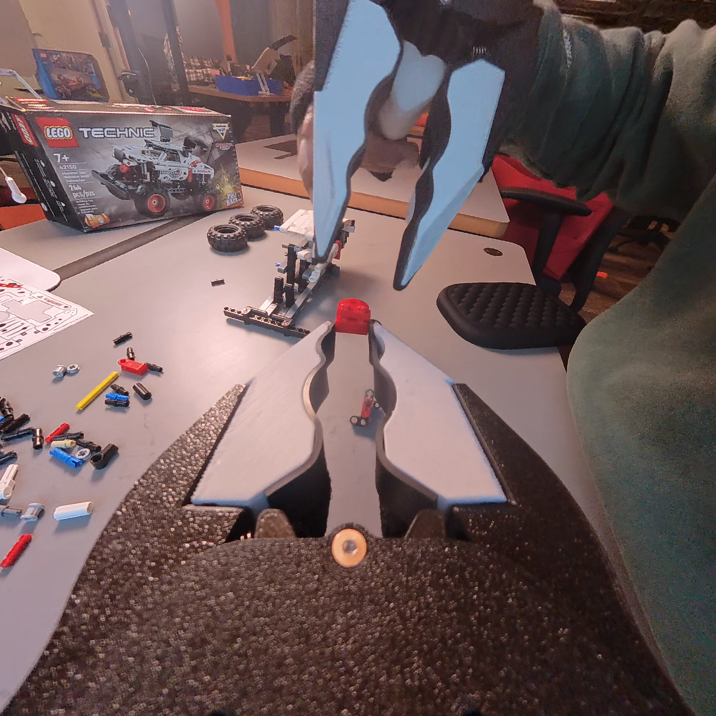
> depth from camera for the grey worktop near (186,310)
338 mm
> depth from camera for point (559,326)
364 mm
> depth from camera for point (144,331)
304 mm
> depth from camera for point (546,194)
794 mm
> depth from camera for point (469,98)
130 mm
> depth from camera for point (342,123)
123 mm
